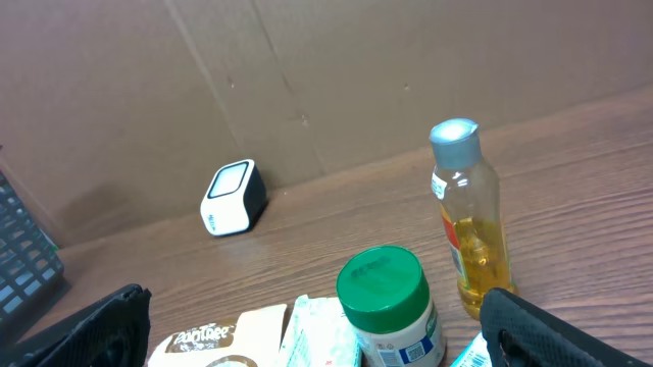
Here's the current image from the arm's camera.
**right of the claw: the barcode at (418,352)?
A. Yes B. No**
A.

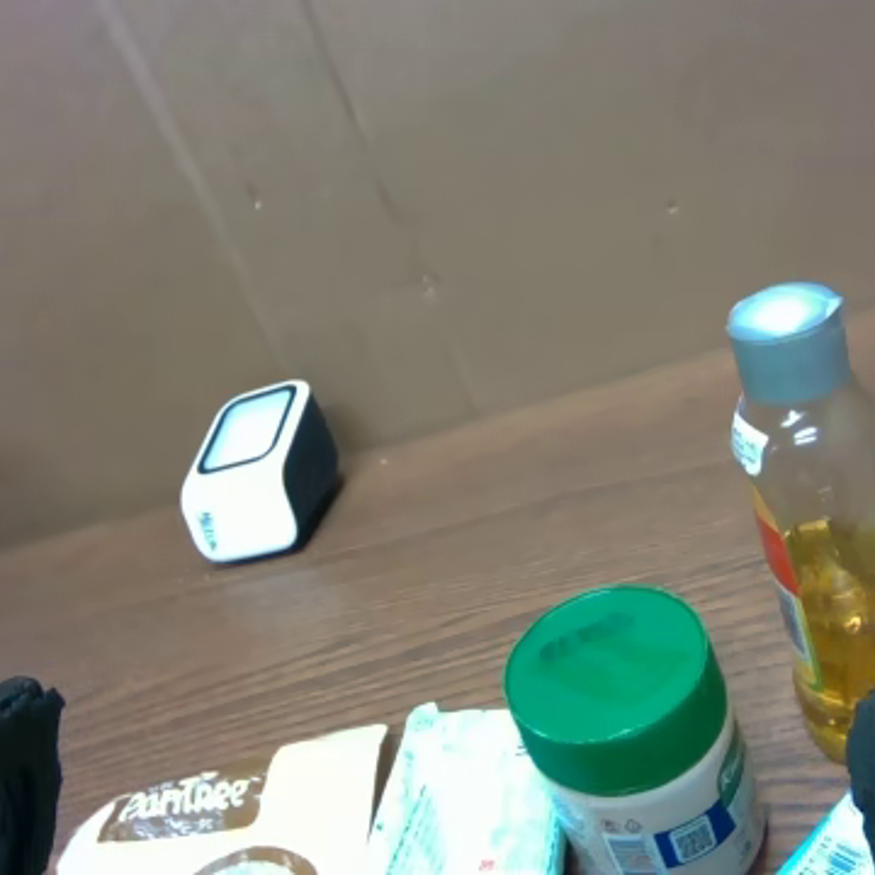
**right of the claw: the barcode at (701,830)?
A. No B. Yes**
B.

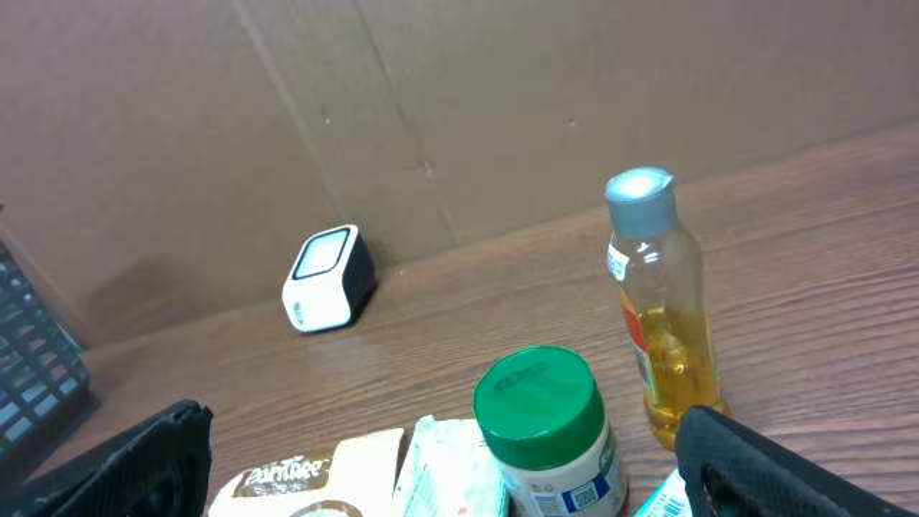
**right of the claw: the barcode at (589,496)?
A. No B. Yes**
B.

